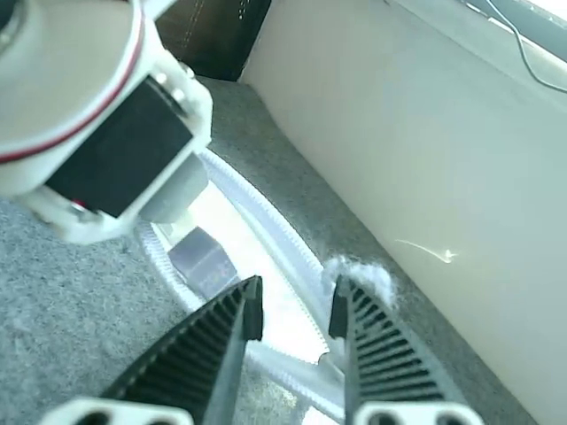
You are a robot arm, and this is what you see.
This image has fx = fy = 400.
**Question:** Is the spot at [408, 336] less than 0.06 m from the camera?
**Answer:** Nope

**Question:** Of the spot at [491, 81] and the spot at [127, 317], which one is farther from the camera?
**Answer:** The spot at [491, 81]

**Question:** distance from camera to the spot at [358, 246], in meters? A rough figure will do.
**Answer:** Approx. 0.49 m

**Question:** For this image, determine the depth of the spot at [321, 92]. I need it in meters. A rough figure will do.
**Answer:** Approx. 0.58 m

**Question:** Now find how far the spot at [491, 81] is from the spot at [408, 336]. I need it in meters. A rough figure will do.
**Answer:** Approx. 0.39 m

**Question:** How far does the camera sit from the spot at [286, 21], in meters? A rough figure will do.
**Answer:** Approx. 0.62 m

